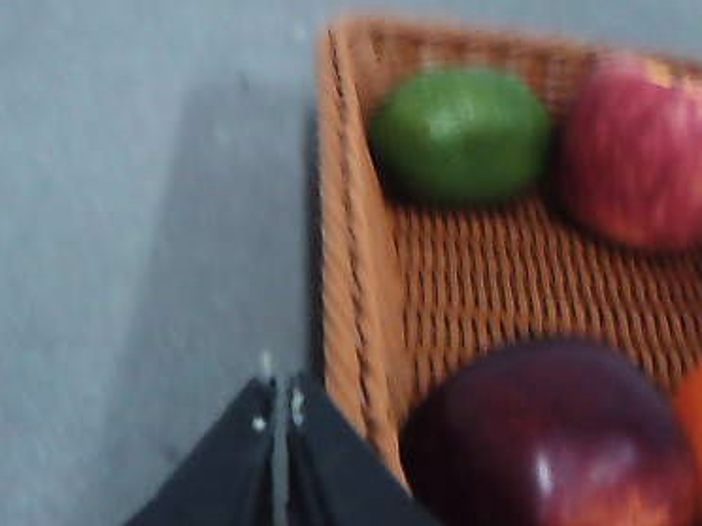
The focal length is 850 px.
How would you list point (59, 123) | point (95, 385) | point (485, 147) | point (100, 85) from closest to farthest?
point (95, 385)
point (485, 147)
point (59, 123)
point (100, 85)

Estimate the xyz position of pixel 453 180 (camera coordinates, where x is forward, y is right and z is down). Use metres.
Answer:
(0.343, 0.041, -0.033)

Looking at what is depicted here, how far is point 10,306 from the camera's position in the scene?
0.292 m

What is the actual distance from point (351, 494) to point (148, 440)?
180 mm

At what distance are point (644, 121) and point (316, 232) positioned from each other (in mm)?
135

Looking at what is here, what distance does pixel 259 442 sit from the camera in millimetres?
105

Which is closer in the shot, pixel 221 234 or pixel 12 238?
pixel 12 238

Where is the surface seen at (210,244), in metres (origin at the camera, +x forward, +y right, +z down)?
(0.341, -0.056, -0.007)

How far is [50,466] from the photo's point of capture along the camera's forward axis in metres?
0.244

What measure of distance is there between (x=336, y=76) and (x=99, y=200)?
112 millimetres

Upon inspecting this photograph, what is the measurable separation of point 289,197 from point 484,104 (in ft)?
0.308

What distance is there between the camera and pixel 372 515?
0.291 feet

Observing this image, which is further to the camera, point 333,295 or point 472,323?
point 472,323

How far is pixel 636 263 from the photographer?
36.6 centimetres

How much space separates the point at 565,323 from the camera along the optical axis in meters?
0.325

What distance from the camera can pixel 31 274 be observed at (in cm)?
30.7

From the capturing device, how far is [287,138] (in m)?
0.421

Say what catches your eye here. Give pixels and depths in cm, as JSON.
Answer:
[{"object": "dark purple fruit", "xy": [548, 460], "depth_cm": 19.7}, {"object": "green fruit", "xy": [463, 134], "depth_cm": 33.7}]
